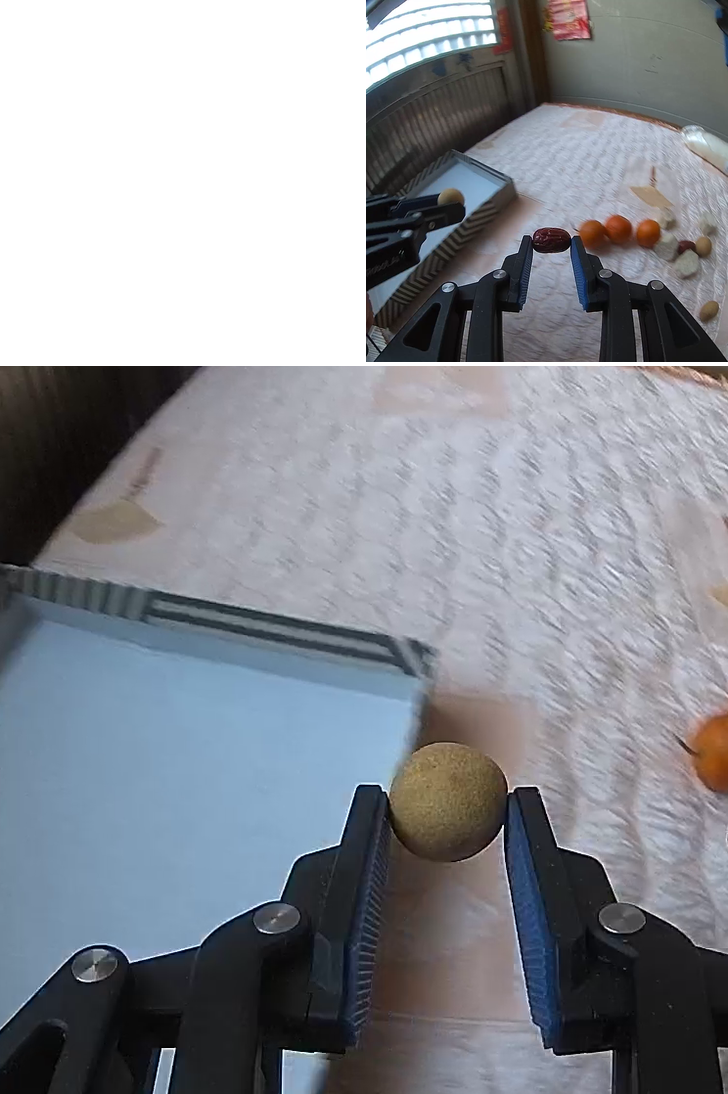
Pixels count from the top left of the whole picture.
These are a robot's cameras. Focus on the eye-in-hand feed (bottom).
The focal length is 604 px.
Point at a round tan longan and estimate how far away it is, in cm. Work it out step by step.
Location: (449, 815)
Edges: (448, 742), (448, 863)
Apparent size = 863 − 742 = 121 px
Real size ≈ 2.4 cm
Distance = focal length × real size / apparent size = 604 × 2.4 / 121 = 12.0 cm
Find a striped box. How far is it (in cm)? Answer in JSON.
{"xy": [218, 624], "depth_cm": 24.1}
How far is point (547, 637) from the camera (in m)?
0.28
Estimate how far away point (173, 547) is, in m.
0.31
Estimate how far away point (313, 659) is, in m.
0.24
